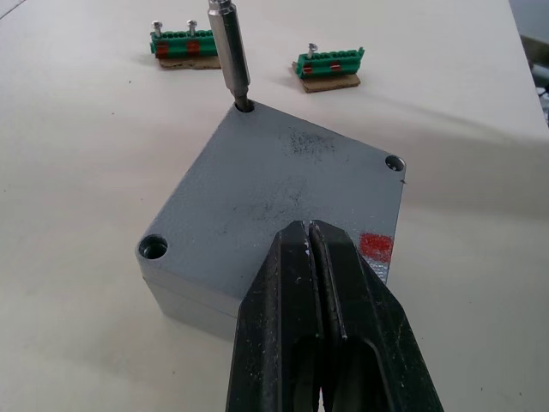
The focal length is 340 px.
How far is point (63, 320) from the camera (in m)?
0.12
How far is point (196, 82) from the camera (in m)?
0.21
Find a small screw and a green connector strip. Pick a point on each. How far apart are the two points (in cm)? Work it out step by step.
Small screw: at (191, 23), depth ~ 19.8 cm
Green connector strip: at (334, 63), depth ~ 21.4 cm
Offset across the image ~ 8.9 cm
Depth offset = 21.4 - 19.8 = 1.6 cm
Straight-line distance = sqrt(offset across the image**2 + depth offset**2) = sqrt(8.9**2 + 1.6**2) = 9.0 cm
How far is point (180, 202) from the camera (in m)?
0.10
